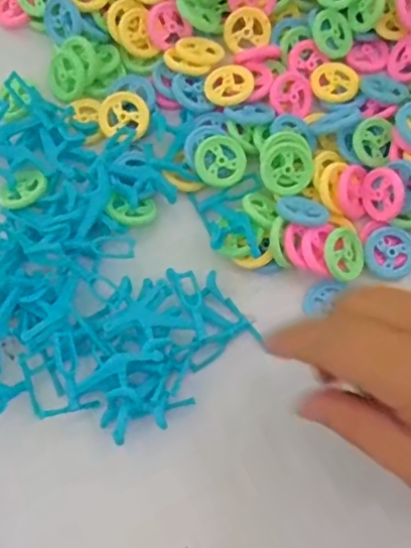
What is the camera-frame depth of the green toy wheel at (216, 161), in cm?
34.2
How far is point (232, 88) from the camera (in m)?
0.357
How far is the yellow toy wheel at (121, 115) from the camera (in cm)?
35.9
